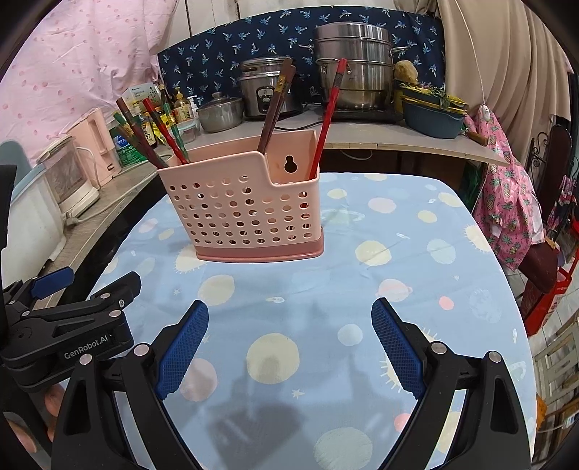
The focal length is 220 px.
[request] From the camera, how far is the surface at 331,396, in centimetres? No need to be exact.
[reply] ~16 centimetres
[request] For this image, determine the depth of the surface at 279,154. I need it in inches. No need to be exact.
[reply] ~10 inches
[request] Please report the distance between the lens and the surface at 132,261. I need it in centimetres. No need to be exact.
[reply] ~33 centimetres
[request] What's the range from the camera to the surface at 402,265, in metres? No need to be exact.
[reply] ~0.25 metres
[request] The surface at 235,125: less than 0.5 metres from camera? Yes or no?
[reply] no
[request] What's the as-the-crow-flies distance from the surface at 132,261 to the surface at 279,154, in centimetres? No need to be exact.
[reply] ~31 centimetres
